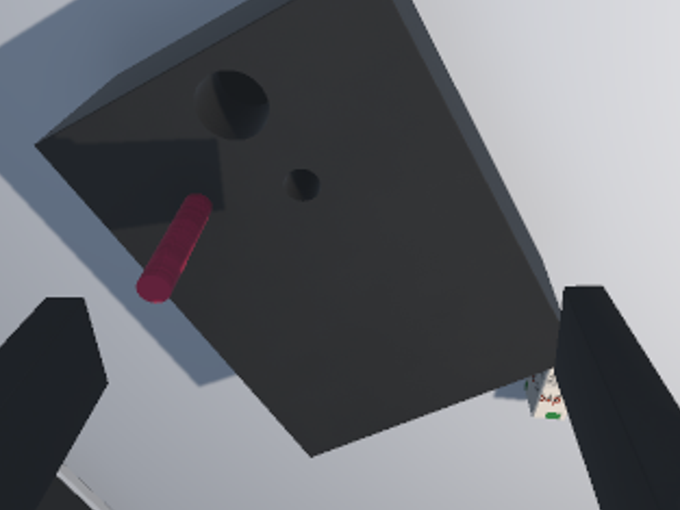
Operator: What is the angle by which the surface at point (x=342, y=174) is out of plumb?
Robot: About 90 degrees
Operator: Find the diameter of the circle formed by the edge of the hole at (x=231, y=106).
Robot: About 0.02 meters
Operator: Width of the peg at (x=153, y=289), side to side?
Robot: About 0.01 meters
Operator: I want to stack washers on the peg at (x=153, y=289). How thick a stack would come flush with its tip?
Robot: About 0.04 meters
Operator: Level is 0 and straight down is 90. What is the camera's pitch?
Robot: About 55 degrees
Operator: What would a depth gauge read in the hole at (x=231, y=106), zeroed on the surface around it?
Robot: About 0.03 meters
